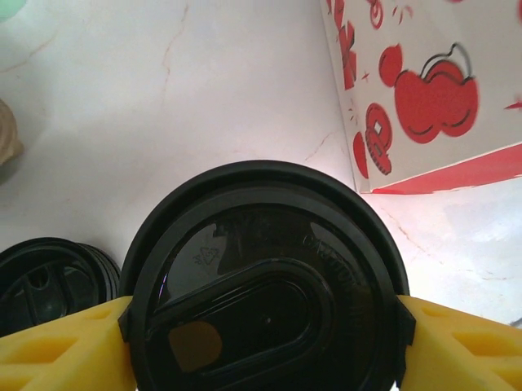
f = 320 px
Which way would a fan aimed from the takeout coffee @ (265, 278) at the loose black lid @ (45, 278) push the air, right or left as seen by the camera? left
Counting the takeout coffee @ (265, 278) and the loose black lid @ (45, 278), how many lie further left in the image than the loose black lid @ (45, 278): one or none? none
